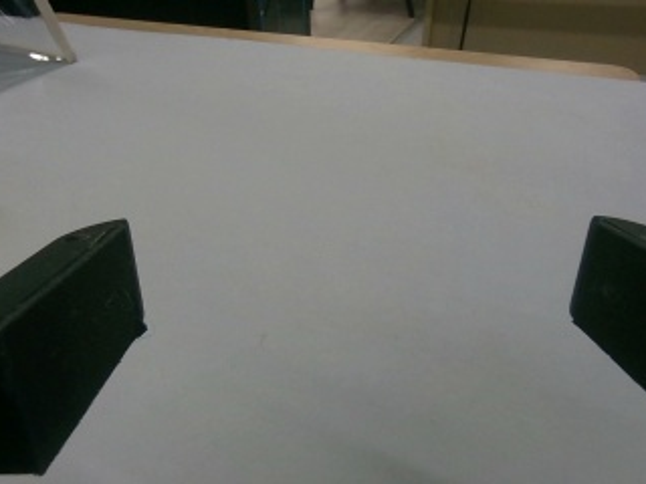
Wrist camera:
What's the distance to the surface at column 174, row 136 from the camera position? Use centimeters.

30.3

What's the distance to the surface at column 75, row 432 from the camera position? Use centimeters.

14.5

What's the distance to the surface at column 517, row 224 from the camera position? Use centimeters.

21.1

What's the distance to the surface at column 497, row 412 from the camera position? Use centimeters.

14.2

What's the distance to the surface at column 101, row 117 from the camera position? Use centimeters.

33.3

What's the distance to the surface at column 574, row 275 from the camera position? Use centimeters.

18.5

